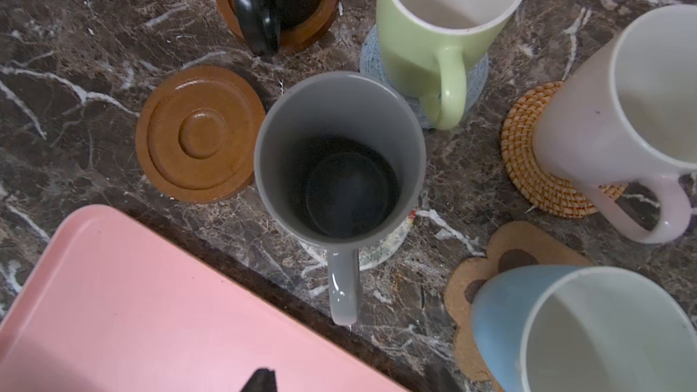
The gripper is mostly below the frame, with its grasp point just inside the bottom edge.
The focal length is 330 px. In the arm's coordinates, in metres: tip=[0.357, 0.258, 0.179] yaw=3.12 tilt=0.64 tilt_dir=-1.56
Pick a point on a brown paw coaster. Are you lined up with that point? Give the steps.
Brown paw coaster: pixel (516, 256)
Going straight down, the gripper lands at: (355, 306)
Error right in the picture ≈ 0.125 m
Error up in the picture ≈ 0.037 m
Picture right, in the arm's axes = (cos(yaw), sin(yaw)) = (cos(3.12), sin(3.12)) = (-1.000, 0.022)
Picture up, in the arm's axes = (-sin(yaw), cos(yaw)) = (-0.022, -1.000)
Move = error right * picture right + error up * picture up = 0.125 * (-1.000, 0.022) + 0.037 * (-0.022, -1.000) = (-0.126, -0.034) m
Target = tip + move = (0.357, 0.258) + (-0.126, -0.034) = (0.231, 0.224) m
Length of the move = sqrt((-0.126)^2 + (-0.034)^2) = 0.131 m
Lined up (within 0.02 m)? 0.131 >= 0.02, so no
